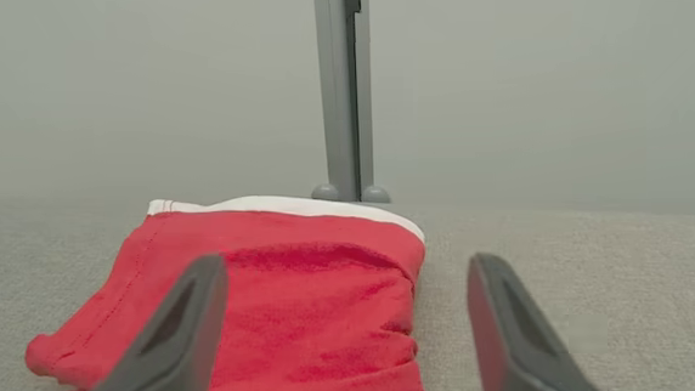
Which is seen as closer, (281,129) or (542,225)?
(542,225)

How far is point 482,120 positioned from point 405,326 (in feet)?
1.769

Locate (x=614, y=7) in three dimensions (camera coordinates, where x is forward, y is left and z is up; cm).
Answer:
(67.7, -29.6, 20.9)

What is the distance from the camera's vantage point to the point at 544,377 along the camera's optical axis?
78mm

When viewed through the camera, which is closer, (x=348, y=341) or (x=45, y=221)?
(x=348, y=341)

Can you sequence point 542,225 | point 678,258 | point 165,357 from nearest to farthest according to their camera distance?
1. point 165,357
2. point 678,258
3. point 542,225

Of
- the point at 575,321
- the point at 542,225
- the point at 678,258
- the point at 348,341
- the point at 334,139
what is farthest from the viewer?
the point at 334,139

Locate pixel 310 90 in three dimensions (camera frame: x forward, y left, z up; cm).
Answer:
(78.7, 4.9, 13.7)

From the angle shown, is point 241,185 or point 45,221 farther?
point 241,185

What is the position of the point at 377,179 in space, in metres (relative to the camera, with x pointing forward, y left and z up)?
(0.823, -0.040, 0.023)

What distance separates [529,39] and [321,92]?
0.262 metres

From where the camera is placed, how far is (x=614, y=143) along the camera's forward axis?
737 mm

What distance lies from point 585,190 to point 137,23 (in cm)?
61.6

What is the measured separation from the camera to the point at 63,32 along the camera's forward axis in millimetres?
810

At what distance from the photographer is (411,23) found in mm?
729

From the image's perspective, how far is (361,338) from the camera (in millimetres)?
246

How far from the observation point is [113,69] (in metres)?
0.821

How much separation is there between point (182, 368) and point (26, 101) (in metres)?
0.915

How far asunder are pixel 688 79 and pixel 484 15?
0.242m

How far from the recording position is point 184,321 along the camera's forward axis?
89mm

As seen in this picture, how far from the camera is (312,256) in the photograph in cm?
29.1

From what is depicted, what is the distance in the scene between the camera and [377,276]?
0.276 metres

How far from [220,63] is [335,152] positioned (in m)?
0.192
